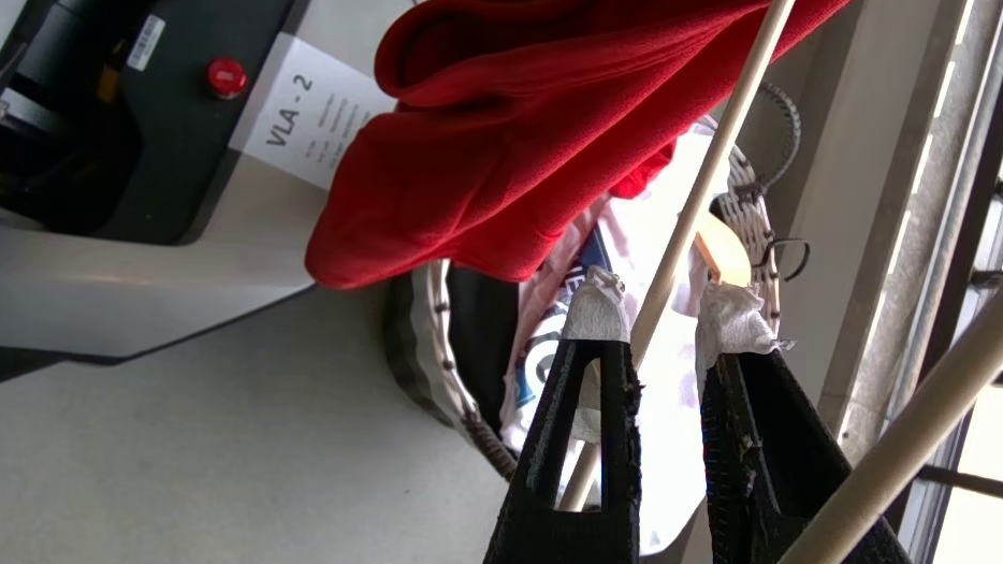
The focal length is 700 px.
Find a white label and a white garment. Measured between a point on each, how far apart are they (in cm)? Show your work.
White label: pixel (316, 101), depth ≈ 55.4 cm
White garment: pixel (626, 243), depth ≈ 58.4 cm
Offset across the image ≈ 27.2 cm
Depth offset = 58.4 - 55.4 = 3.0 cm
Distance = sqrt(offset across the image^2 + depth offset^2) = sqrt(27.2^2 + 3.0^2) = 27.4 cm
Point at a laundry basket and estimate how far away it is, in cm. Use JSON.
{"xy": [450, 305], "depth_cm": 55.3}
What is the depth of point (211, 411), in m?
0.73
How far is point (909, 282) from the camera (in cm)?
92.6
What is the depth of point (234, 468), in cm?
75.0
